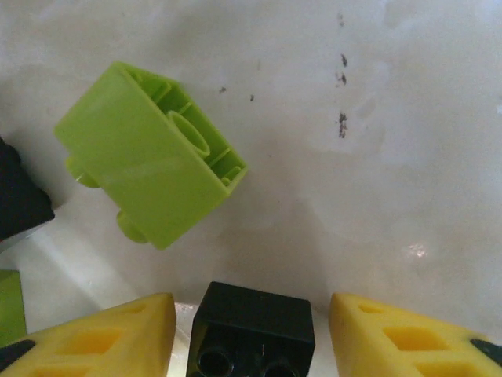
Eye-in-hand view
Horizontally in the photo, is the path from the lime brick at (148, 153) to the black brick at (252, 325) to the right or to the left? right
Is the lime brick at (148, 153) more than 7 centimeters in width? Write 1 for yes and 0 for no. 0
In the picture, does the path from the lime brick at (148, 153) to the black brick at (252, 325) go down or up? down
